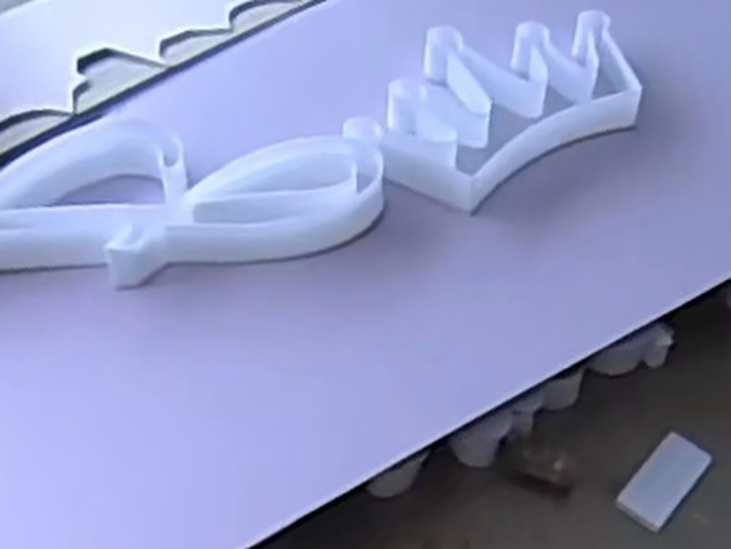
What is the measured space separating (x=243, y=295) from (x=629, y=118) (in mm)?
364

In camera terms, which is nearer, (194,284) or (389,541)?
(389,541)

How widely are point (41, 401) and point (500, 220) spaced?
382 mm

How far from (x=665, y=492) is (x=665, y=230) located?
21.9cm

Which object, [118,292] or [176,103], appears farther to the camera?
[176,103]

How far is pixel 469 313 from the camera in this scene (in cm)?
93.8

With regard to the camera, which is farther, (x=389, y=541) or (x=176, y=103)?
(x=176, y=103)

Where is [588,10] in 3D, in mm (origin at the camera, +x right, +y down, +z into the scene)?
(204, -240, 1095)

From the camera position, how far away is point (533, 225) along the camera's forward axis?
3.174 feet

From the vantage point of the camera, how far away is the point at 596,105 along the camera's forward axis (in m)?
1.025

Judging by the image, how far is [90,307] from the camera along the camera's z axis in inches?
36.62

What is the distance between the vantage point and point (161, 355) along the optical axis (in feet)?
3.067

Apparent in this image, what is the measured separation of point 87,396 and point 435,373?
265 millimetres

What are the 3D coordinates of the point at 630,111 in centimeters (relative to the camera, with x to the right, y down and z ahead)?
(22.9, -14.0, 102.7)

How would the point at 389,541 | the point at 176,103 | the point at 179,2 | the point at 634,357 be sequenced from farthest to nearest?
the point at 179,2
the point at 176,103
the point at 634,357
the point at 389,541

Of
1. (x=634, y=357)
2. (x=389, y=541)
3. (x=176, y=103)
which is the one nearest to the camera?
(x=389, y=541)

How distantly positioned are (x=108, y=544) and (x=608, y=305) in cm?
41.7

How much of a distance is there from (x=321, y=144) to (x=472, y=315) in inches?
7.21

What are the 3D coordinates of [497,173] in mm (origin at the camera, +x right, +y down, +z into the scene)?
(108, -82, 979)

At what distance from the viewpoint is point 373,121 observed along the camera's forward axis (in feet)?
3.314

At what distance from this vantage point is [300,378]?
94.0cm

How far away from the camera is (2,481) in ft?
2.886

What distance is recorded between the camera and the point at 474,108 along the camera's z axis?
99.9 centimetres
